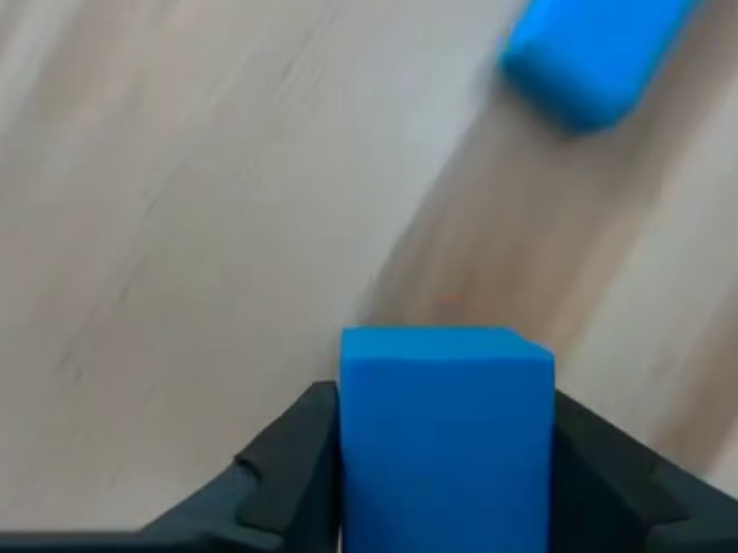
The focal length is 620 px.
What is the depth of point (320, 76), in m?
0.11
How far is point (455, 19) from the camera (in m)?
0.12
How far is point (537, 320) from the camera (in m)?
0.13
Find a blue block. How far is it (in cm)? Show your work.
Position in the image: (446, 388)
Endpoints: (341, 447), (550, 447)
Span in the image = 550 − 341 = 209 px
True span ≈ 2.9 cm
Depth = focal length × true span ÷ span in the image = 620 × 2.9 ÷ 209 = 8.6 cm
